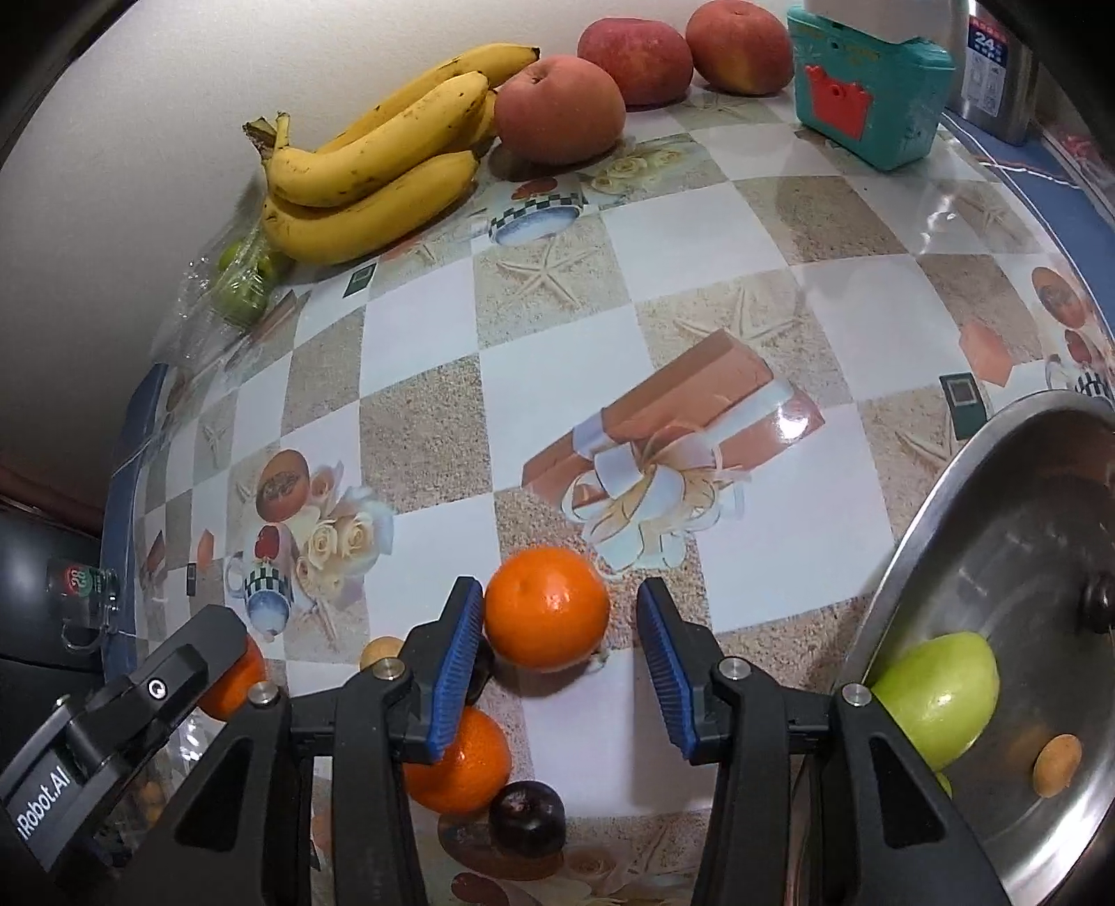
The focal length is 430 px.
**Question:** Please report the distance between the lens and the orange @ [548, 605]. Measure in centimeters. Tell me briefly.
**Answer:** The orange @ [548, 605] has a depth from the camera of 10.8 cm.

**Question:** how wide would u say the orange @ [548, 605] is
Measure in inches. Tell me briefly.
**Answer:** The orange @ [548, 605] measures 1.4 in across.

